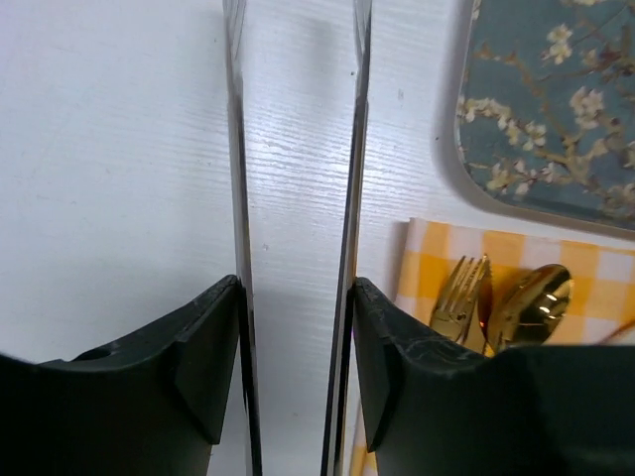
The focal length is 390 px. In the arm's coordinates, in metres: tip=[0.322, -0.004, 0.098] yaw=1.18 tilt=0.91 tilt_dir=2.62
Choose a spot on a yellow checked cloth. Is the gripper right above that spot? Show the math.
Yellow checked cloth: pixel (602, 272)
Spot straight below the gripper: (279, 271)
Gap right in the picture ≈ 0.206 m
Gap up in the picture ≈ -0.002 m
Picture right, in the arm's axes = (cos(yaw), sin(yaw)) = (cos(1.18), sin(1.18)) = (0.381, 0.925)
Picture up, in the arm's axes = (-sin(yaw), cos(yaw)) = (-0.925, 0.381)
Move = gap right · picture right + gap up · picture up = 0.206 · (0.381, 0.925) + (-0.002) · (-0.925, 0.381) = (0.080, 0.190) m
Target = tip + move = (0.322, -0.004) + (0.080, 0.190) = (0.402, 0.186) m
Length of the move = √(0.080² + 0.190²) = 0.206 m
Lined up (within 0.02 m)? 0.206 ≥ 0.02, so no
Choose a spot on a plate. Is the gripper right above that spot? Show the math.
Plate: pixel (546, 109)
Spot straight below the gripper: (279, 271)
Gap right in the picture ≈ 0.170 m
Gap up in the picture ≈ 0.102 m
Picture right, in the arm's axes = (cos(yaw), sin(yaw)) = (cos(1.18), sin(1.18)) = (0.381, 0.925)
Picture up, in the arm's axes = (-sin(yaw), cos(yaw)) = (-0.925, 0.381)
Move = gap right · picture right + gap up · picture up = 0.170 · (0.381, 0.925) + 0.102 · (-0.925, 0.381) = (-0.030, 0.196) m
Target = tip + move = (0.322, -0.004) + (-0.030, 0.196) = (0.292, 0.192) m
Length of the move = √((-0.030)² + 0.196²) = 0.198 m
Lined up (within 0.02 m)? 0.198 ≥ 0.02, so no
